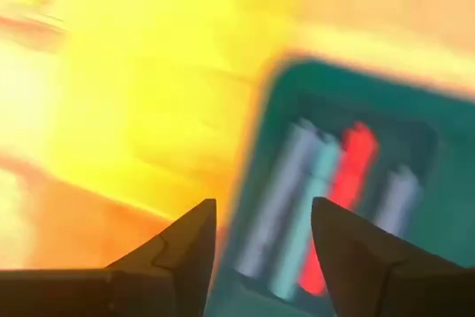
- end effector centering move for the blue marker @ [297, 243] (mm; count right and up as positive): 34, -80
- the red marker @ [359, 141] side relative to gripper (left/right): right
- forward distance from the fingertips along the approach axis to the blue marker @ [297, 243] (mm): 87
